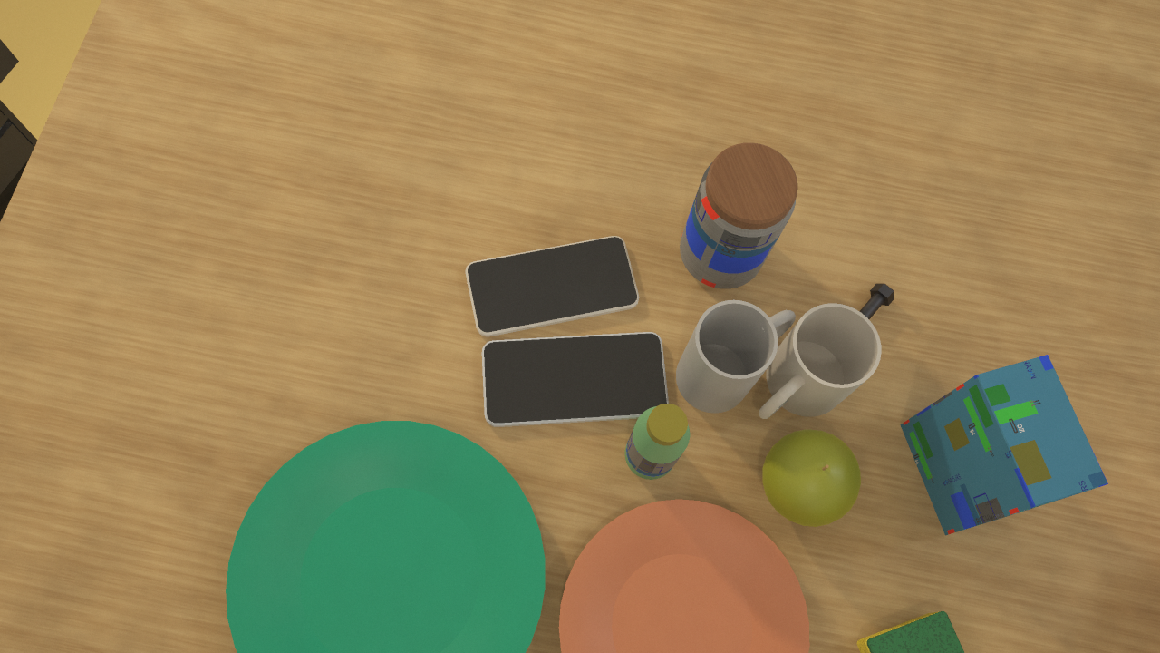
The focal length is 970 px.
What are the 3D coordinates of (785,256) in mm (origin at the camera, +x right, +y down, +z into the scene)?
(193, -66, 909)

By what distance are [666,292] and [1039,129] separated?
0.423m

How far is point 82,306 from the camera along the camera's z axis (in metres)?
0.858

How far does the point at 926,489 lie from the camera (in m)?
0.839

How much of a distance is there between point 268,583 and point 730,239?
0.466 m

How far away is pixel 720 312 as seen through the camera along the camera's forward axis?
0.791 m

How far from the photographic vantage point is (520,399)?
33.11 inches

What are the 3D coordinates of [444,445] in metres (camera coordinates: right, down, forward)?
(-0.114, 0.100, 0.813)

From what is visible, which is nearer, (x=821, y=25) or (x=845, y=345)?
(x=845, y=345)

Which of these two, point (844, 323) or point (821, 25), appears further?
point (821, 25)

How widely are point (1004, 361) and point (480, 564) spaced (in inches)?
19.91

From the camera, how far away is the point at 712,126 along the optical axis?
0.952 m

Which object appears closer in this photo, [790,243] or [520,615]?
[520,615]

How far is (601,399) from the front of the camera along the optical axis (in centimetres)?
84.5

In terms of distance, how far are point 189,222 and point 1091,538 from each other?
0.849 metres

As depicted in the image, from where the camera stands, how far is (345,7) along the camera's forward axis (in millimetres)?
976

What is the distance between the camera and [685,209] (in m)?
0.920

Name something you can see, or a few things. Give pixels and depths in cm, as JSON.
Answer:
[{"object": "box", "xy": [1001, 446], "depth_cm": 70.3}, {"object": "mug", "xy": [827, 355], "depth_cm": 87.3}]
